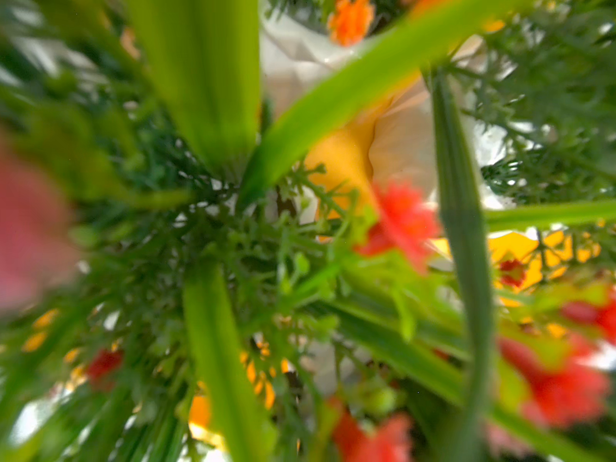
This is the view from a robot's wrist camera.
[request] Could you estimate how far the spot at column 337, row 404 is from the camera, in centimetres? A rough figure will do. Tell me briefly.
[reply] About 7 centimetres.
[request] Is the spot at column 359, row 442 more distant from the camera than 10 centimetres? True or false?
[reply] false
[request] i need the depth for the spot at column 332, row 411
(in centimetres) A rough figure will do. Tell me briefly.
[reply] Roughly 7 centimetres.
